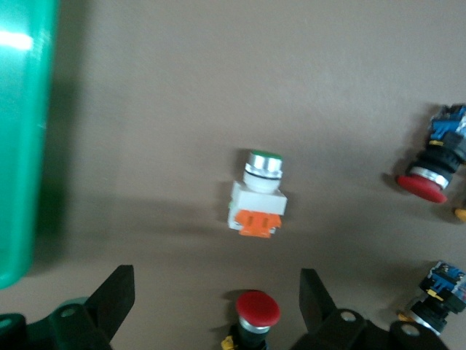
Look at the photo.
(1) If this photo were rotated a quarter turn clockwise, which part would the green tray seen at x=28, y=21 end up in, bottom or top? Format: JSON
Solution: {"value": "top"}
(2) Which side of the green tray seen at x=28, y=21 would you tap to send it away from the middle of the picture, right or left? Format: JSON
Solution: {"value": "right"}
